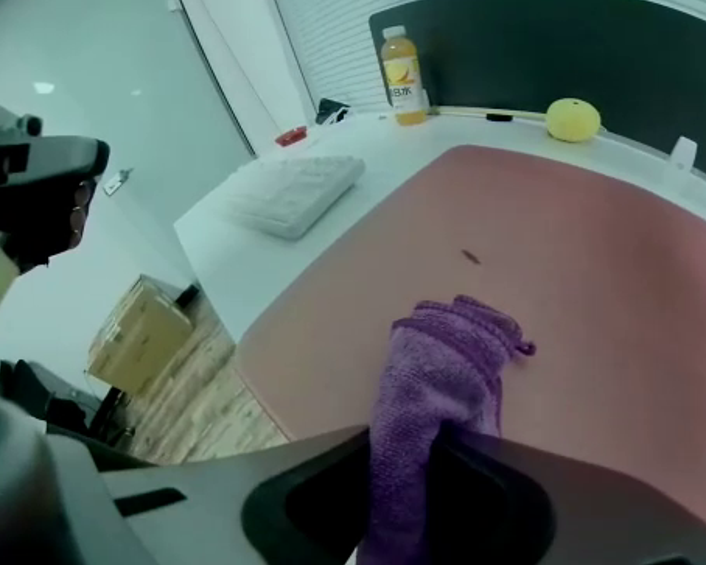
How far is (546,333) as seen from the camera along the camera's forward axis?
107 millimetres

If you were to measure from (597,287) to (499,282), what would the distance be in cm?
7.4

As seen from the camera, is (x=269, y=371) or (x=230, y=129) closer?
(x=269, y=371)

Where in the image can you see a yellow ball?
[573, 117]

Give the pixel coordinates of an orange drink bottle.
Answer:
(401, 77)

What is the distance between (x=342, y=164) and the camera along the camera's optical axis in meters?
0.291

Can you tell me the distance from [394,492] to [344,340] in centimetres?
10.1

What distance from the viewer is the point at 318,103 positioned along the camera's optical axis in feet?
2.493

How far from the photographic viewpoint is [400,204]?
24.4 cm

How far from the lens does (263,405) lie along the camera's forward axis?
14.7 centimetres

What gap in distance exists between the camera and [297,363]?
16.0cm

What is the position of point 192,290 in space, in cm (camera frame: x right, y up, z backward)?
(-130.9, -3.2, -181.7)

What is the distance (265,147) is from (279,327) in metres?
1.848

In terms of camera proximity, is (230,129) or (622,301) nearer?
(622,301)

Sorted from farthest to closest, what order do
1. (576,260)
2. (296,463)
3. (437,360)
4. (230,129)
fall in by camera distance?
(230,129), (576,260), (437,360), (296,463)

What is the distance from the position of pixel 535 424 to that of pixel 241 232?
39.1 centimetres

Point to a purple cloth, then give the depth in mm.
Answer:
(436, 380), 80 mm

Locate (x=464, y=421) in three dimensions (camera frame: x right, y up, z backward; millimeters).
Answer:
(42, -55, -76)

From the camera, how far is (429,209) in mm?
222

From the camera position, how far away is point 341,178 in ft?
0.929
